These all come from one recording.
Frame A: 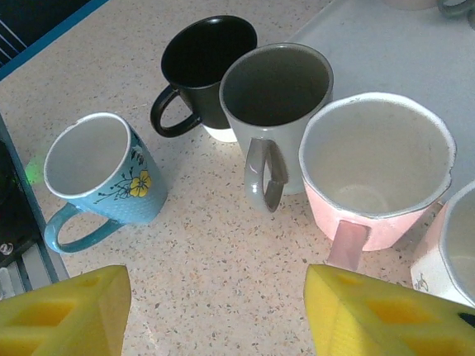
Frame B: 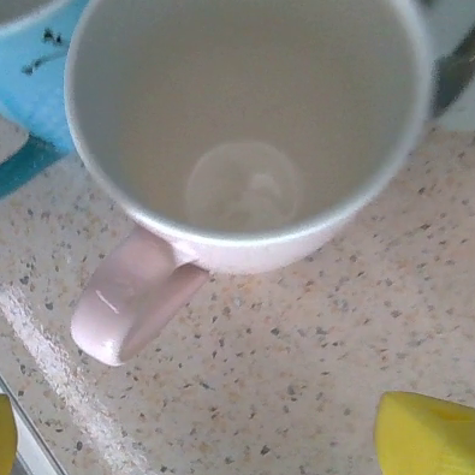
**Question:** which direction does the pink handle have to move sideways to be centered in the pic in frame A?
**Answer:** left

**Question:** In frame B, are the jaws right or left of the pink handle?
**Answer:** right

